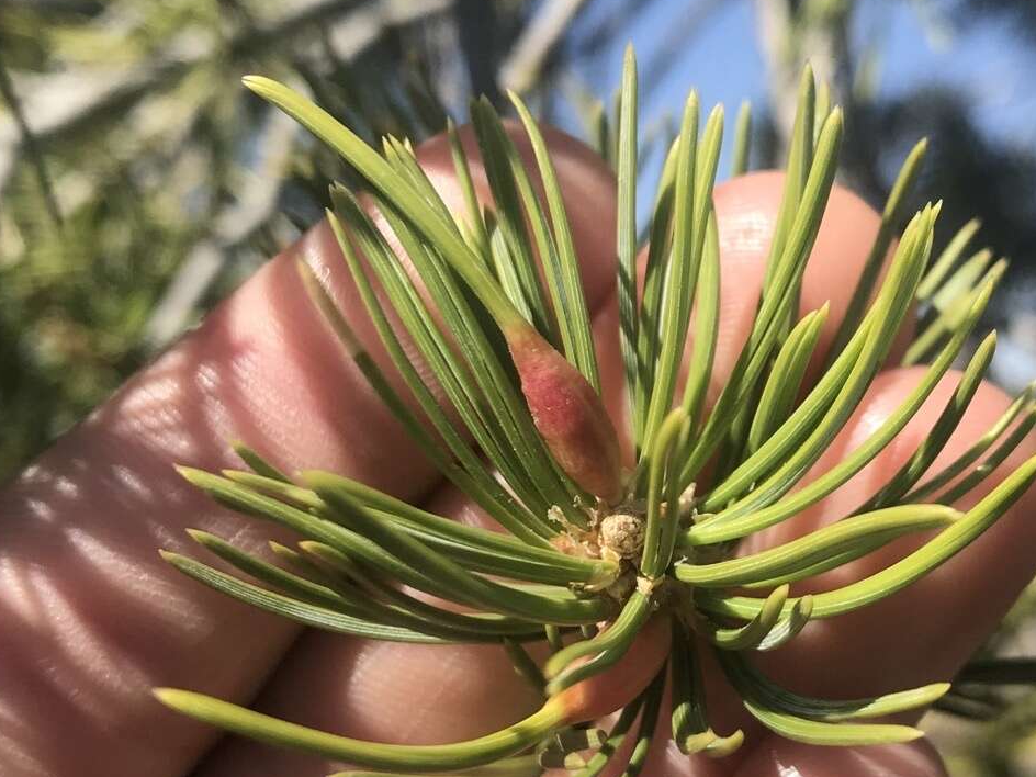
Query: how big is the reddish pink bud lengthwise
Use a full sentence.
Result: Based on the photo, the length of the reddish pink bud is estimated at 0.014 m.
Query: How far away from the viewer does the reddish pink bud sit? Use a full sentence.
Result: Relative to the camera, the reddish pink bud sits at a depth of 0.104 m.
